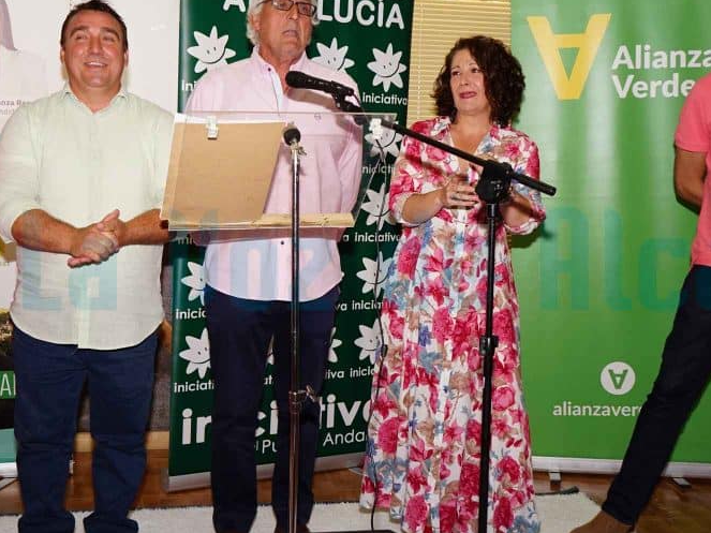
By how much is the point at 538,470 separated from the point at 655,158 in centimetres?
148

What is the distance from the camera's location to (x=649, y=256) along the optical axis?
13.0ft

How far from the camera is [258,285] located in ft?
9.10

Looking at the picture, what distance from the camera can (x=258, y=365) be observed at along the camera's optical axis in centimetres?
290

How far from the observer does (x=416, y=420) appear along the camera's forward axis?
304cm

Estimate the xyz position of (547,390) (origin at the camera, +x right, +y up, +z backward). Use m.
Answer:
(0.85, -0.55, -4.00)

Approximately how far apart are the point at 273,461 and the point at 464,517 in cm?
114

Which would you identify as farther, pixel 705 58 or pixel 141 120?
pixel 705 58

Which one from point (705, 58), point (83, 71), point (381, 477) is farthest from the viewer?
point (705, 58)

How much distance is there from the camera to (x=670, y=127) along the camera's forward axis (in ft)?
12.8

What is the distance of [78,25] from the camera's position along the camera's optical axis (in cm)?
251

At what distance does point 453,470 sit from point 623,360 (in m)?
1.30

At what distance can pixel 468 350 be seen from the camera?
2999 millimetres

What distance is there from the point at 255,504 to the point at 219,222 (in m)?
1.28

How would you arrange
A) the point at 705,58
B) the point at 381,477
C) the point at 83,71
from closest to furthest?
the point at 83,71, the point at 381,477, the point at 705,58

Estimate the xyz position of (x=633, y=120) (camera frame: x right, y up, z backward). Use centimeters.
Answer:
(120, 63, -390)

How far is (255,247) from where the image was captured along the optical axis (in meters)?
2.77

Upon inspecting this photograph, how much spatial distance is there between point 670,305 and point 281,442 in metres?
1.96

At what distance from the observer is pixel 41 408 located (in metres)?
2.62

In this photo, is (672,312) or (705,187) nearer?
(705,187)

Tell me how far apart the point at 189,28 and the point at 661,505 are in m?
2.74

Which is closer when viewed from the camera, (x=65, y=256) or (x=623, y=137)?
(x=65, y=256)

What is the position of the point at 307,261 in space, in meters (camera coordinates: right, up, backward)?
(-0.15, 0.02, -2.80)
